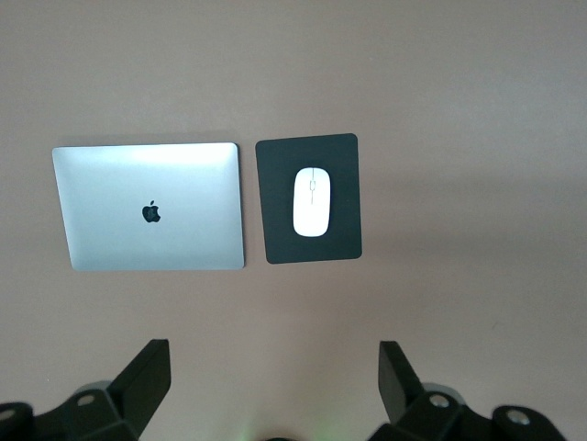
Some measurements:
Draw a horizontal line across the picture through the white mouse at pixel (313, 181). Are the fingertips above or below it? In the picture, the fingertips are below the white mouse at pixel (313, 181).
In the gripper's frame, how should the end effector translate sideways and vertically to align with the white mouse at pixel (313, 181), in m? You'd move 0.04 metres to the right and 0.09 metres up.
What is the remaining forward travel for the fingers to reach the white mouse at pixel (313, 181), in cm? I'd say 41 centimetres.
